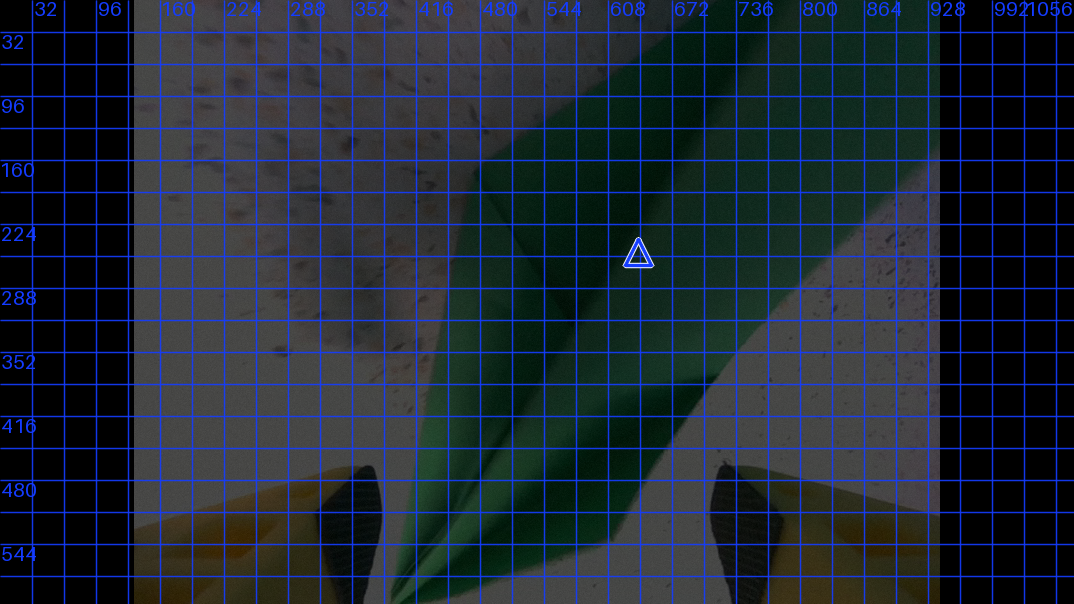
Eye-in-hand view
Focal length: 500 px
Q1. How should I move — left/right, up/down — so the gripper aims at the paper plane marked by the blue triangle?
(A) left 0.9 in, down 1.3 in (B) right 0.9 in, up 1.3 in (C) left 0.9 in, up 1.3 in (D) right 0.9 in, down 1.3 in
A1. (B)

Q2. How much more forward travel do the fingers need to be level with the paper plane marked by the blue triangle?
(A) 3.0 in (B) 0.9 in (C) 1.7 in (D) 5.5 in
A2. (C)

